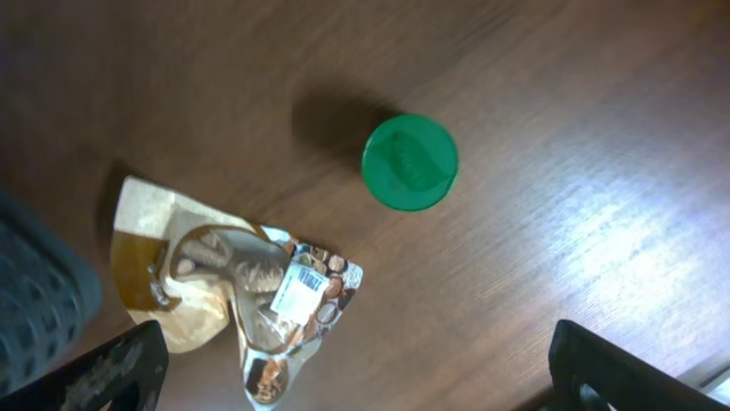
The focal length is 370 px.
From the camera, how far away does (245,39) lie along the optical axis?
315 mm

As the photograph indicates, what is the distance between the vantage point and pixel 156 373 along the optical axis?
90mm

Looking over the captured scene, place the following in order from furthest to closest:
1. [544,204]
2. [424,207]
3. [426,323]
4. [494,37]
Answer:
[426,323] → [544,204] → [494,37] → [424,207]

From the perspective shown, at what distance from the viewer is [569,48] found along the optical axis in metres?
0.306

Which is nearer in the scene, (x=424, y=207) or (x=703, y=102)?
(x=424, y=207)

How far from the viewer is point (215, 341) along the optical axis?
1.241ft

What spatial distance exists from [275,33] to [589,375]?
1.051ft

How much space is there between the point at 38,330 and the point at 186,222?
129 millimetres

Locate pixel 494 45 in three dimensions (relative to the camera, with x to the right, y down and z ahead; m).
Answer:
(0.111, -0.133, 0.308)

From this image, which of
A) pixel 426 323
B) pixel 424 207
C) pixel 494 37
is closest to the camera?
pixel 424 207

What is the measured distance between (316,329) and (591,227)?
26.7cm

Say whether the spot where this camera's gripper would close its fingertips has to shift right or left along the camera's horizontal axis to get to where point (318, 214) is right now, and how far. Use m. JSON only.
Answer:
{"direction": "left", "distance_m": 0.040}

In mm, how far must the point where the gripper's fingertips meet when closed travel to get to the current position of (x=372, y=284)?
267

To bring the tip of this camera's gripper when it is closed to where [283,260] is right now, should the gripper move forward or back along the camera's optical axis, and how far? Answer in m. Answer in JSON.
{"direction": "forward", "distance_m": 0.234}

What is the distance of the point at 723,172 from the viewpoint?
0.324 m

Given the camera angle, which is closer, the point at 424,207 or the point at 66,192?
the point at 424,207

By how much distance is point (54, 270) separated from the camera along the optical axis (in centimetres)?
32.5

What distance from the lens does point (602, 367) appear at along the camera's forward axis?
74mm

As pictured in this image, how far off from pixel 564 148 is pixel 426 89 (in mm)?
133

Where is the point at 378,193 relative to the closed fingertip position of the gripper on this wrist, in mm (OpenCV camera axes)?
(11, -42, 159)

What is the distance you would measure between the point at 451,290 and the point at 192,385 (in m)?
0.290

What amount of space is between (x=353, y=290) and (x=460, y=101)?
192 mm

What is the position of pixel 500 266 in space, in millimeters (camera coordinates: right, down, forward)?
(131, 59, 350)

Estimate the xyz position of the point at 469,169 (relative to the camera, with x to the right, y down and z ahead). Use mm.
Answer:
(96, -31, 331)

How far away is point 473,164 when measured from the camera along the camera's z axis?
33.0 cm

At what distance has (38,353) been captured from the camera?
0.885 ft
